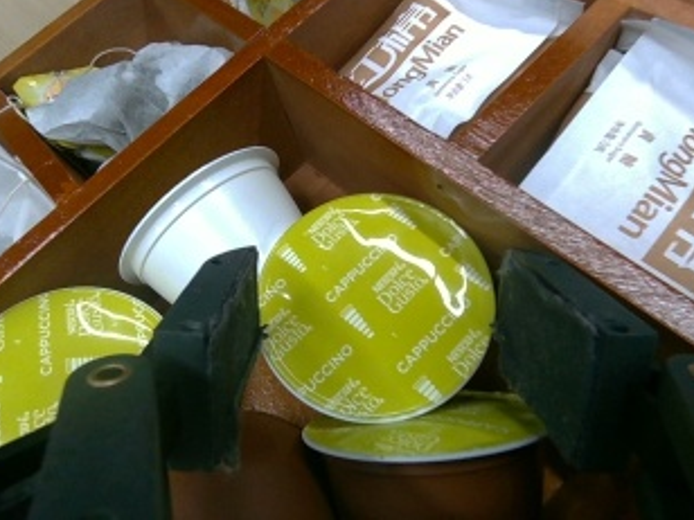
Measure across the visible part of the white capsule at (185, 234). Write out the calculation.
Actual size ≈ 4.5 cm
Opposite edges: (117, 263), (286, 193)
Apparent size = √((286 - 117)² + (263 - 193)²) = 183 px
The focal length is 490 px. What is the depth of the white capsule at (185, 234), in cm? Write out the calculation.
Distance from the camera = focal length · actual size / apparent size = 490 · 4.5 / 183 = 12.0 cm
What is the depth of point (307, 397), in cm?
10.2
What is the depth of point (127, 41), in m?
0.17
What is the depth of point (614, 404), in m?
0.07
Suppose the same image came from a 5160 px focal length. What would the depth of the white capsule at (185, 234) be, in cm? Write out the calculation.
Distance from the camera = focal length · actual size / apparent size = 5160 · 4.5 / 183 = 126.9 cm
